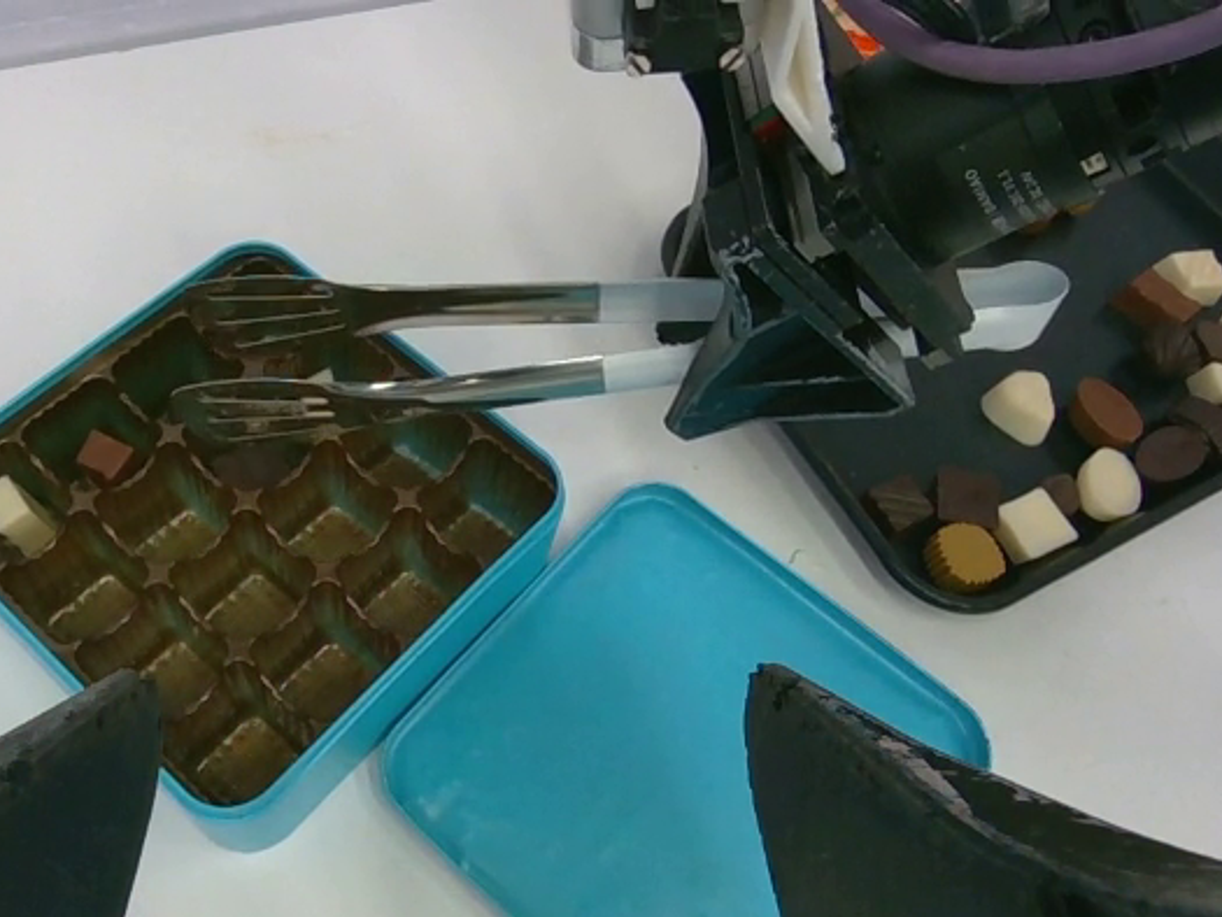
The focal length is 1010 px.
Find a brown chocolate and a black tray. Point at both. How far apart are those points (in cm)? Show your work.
Brown chocolate: pixel (1109, 424), depth ≈ 46.0 cm
Black tray: pixel (1211, 198), depth ≈ 55.2 cm
Gap in the image plane ≈ 18.1 cm
Depth gap = 55.2 − 46.0 = 9.2 cm
Straight-line distance = √(gap in the image plane² + depth gap²) = √(18.1² + 9.2²) = 20.3 cm
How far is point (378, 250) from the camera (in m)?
0.498
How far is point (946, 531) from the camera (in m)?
0.427
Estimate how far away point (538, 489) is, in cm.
38.7
